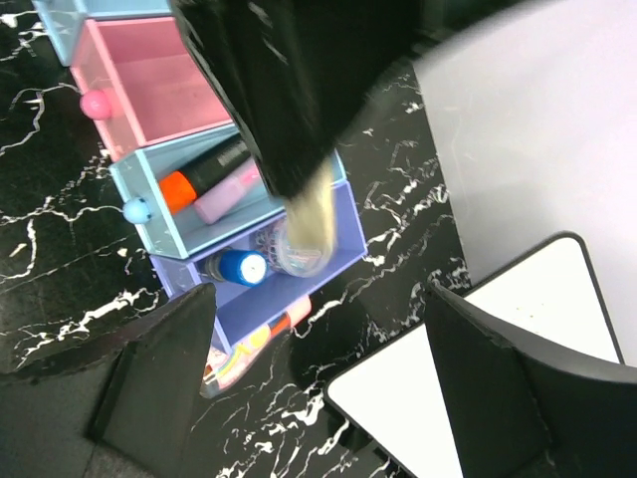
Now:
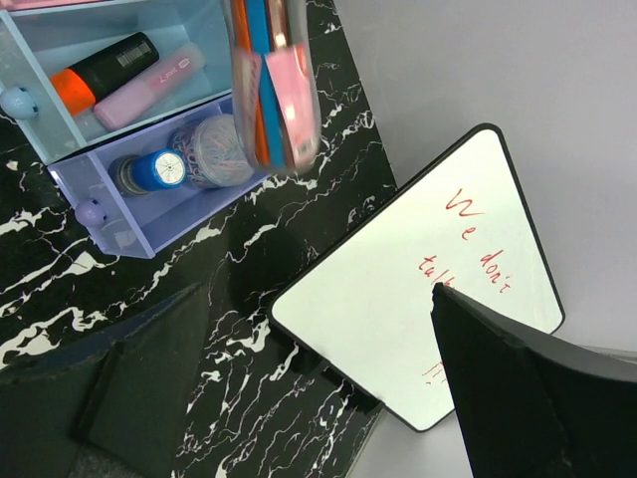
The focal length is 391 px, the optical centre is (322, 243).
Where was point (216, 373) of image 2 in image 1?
[269, 445]
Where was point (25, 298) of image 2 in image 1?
hidden
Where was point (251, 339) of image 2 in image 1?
[305, 412]
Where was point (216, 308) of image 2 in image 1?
[276, 381]
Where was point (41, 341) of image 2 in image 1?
hidden
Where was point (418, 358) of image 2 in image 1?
hidden
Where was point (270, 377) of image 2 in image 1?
[318, 451]
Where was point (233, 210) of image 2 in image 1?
hidden
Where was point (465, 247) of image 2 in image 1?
hidden
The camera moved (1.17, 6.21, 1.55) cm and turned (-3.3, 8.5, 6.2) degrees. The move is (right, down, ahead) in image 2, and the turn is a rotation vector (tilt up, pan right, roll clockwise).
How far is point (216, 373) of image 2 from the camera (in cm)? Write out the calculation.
Same point in image 1: (269, 445)
Lens distortion: small
With the camera's turn undone = (269, 445) rotated by (3.3, -8.5, -6.2) degrees = (232, 430)
Shift in y = 430 − 373 = 57 px
Pixels from centre = 430 − 243 = 187 px
Depth = (focal length × move down − pixels from centre × move ahead) ÷ shift = (391 × 6.21 − 187 × 1.55) ÷ 57 = (2428.11 − 289.85) ÷ 57 = 2138.26 ÷ 57 = 37.5 cm
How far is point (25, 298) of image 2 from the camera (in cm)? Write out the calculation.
Same point in image 1: hidden, so can't triangulate
Depth ≈ 26.4 cm
